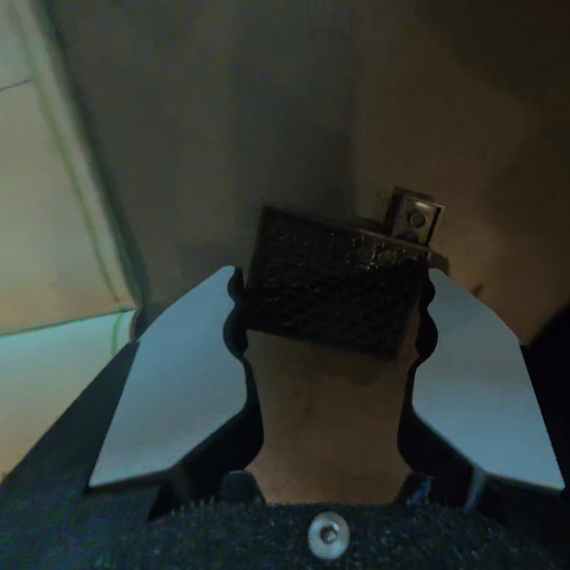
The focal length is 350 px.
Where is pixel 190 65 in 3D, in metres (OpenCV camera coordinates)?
(-0.035, -0.086, 0.147)

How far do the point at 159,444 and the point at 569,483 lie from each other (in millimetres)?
73

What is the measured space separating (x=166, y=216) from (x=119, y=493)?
123mm

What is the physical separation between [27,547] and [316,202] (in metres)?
0.126

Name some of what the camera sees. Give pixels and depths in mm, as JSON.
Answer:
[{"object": "dark studded plate", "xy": [326, 290], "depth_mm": 130}]

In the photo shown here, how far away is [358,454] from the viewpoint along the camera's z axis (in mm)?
164

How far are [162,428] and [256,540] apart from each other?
0.030m

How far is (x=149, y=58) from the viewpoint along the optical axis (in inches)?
5.92

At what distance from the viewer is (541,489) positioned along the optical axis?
52 mm

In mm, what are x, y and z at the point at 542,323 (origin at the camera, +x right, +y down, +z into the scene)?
(110, 16, 132)

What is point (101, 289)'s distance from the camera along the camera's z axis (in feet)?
0.572

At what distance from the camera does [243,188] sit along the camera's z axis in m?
0.152

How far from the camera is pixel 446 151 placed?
0.130 metres

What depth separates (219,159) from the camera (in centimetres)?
15.2

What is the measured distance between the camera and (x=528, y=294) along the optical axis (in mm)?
132
